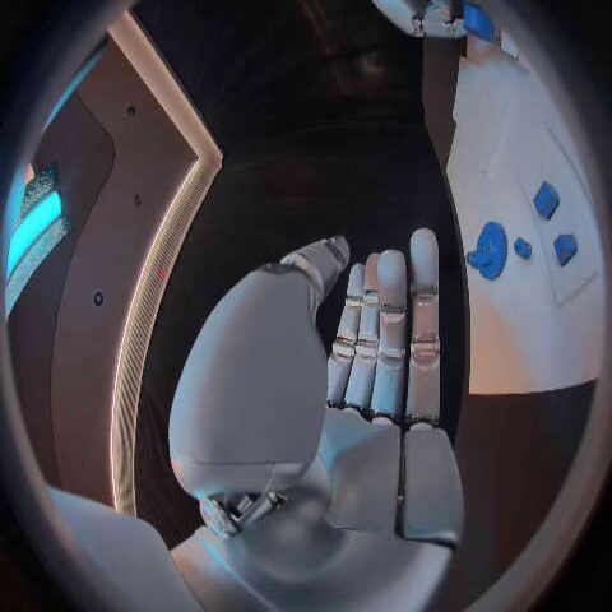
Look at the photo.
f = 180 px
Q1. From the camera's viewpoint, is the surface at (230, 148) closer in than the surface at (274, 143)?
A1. no

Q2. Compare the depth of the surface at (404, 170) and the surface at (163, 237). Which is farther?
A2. the surface at (163, 237)

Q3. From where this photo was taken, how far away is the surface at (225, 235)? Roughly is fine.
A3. ~978 millimetres

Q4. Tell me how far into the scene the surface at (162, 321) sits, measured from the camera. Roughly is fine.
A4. ~1029 millimetres

